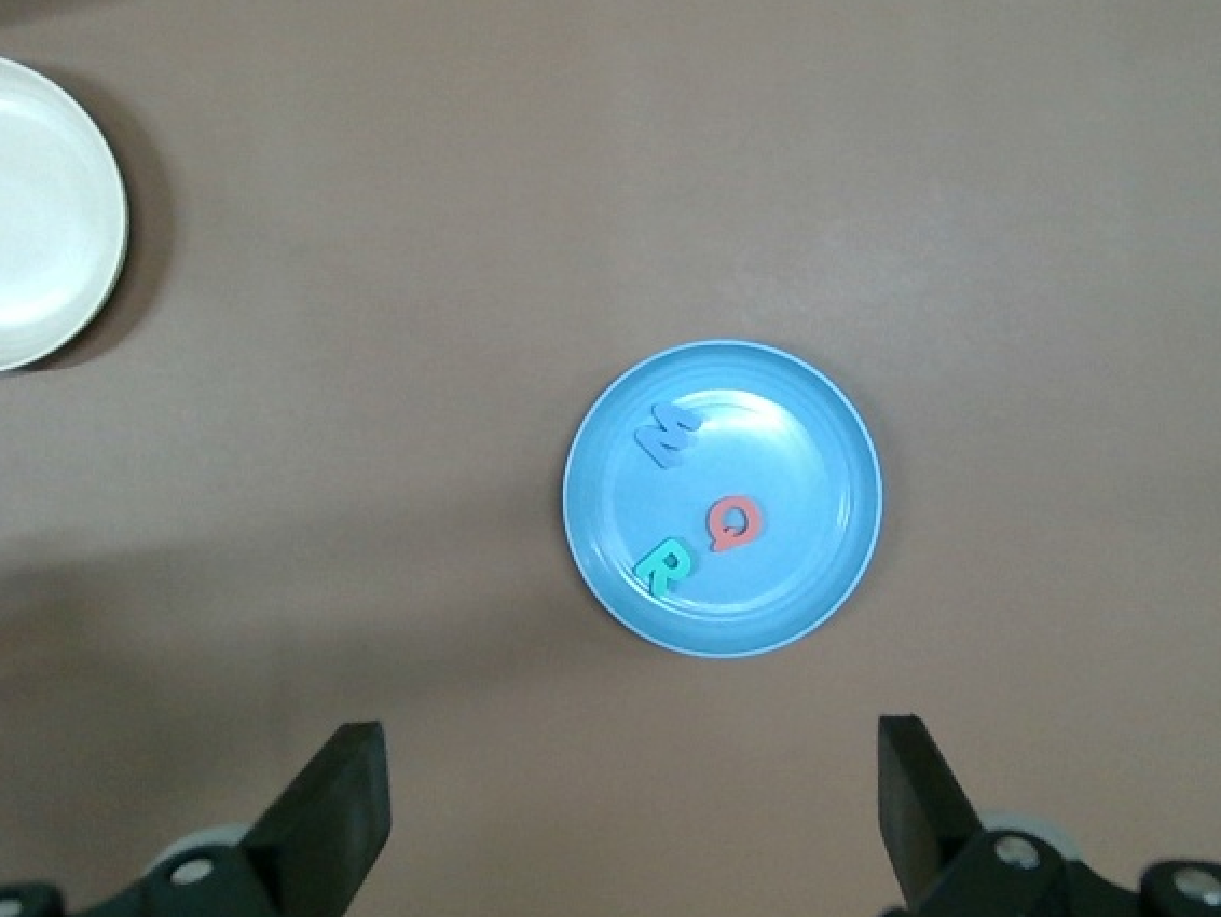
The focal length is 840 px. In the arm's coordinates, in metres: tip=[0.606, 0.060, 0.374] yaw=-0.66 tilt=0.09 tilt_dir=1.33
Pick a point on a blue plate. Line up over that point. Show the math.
Blue plate: at (721, 493)
Spot straight below the gripper: (689, 498)
Error right in the image ≈ 0.021 m
Error up in the image ≈ 0.004 m
Image right, in the arm's axes = (cos(yaw), sin(yaw)) = (cos(-0.66), sin(-0.66)) = (0.790, -0.613)
Image up, in the arm's axes = (-sin(yaw), cos(yaw)) = (0.613, 0.790)
Move = error right × image right + error up × image up = 0.021 × (0.790, -0.613) + 0.004 × (0.613, 0.790) = (0.019, -0.010) m
New position = tip + move = (0.606, 0.060) + (0.019, -0.010) = (0.625, 0.050) m
Distance to move = √(0.019² + (-0.010)²) = 0.021 m
Lined up before the move (within 0.02 m)? 0.021 ≥ 0.02, so no
